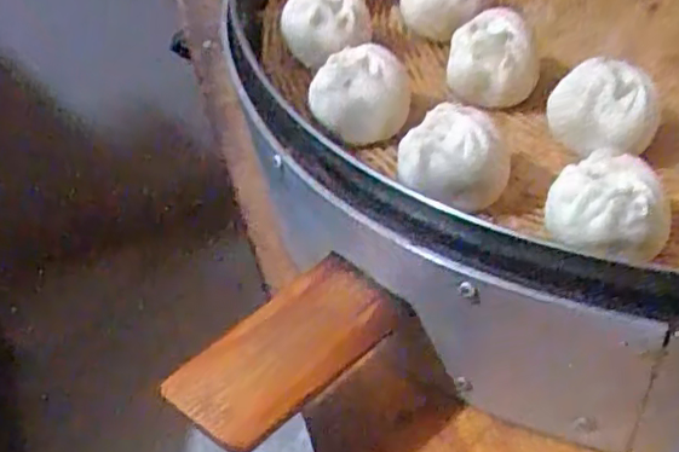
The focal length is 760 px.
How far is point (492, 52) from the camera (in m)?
0.307
